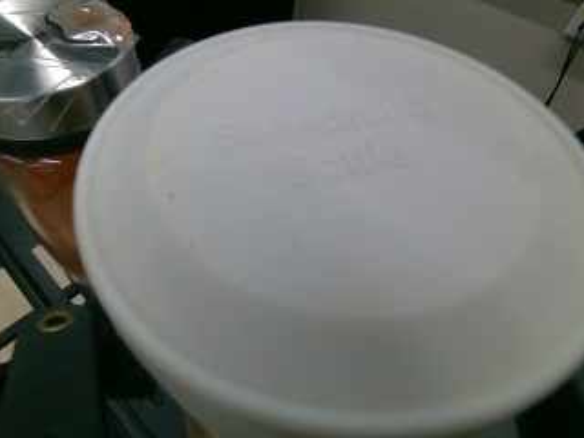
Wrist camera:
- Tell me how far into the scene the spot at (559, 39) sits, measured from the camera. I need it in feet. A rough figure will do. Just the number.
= 5
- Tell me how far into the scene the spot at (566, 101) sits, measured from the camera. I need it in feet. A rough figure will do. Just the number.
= 5
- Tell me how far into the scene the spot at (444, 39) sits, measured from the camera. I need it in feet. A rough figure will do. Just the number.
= 5
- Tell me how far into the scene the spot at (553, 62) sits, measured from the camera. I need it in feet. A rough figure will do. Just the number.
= 5
